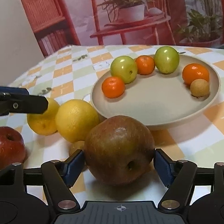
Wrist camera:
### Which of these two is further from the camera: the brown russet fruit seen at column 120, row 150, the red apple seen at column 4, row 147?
The red apple.

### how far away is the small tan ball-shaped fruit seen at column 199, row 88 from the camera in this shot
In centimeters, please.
22.3 centimeters.

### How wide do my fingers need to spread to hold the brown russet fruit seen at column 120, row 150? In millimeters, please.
56 millimeters.

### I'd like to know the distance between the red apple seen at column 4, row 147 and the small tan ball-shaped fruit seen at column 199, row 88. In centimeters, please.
27.2 centimeters.

